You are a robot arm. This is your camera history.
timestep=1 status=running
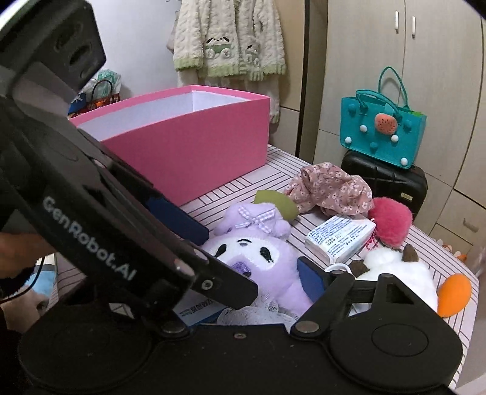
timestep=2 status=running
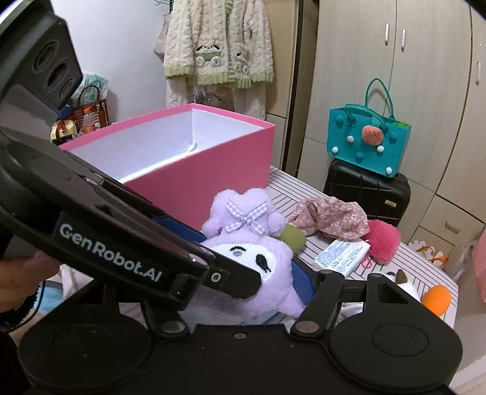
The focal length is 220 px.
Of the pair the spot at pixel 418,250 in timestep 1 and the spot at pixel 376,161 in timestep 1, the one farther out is the spot at pixel 376,161 in timestep 1.
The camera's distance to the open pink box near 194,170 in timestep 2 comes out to 25 cm.
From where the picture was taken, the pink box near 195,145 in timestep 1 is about 25 cm away.
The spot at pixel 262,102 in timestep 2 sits 119 cm from the camera.
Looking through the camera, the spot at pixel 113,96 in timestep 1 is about 108 cm away.
